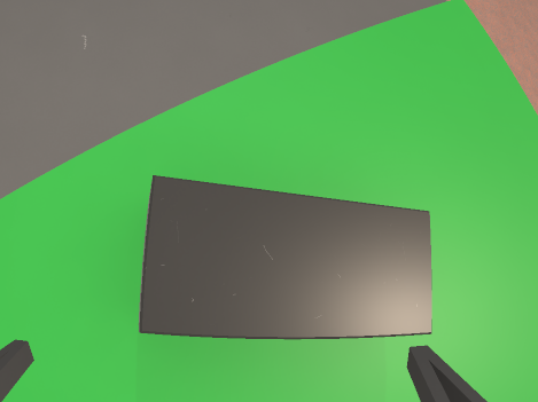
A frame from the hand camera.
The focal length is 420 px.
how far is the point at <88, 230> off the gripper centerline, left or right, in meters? left by 0.047m
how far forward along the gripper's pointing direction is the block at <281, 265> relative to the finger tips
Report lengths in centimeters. 3.3cm
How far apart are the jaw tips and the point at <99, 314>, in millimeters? 59mm
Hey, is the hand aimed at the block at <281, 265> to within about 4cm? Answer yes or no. yes
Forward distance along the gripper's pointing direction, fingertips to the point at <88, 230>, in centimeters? 5.1cm
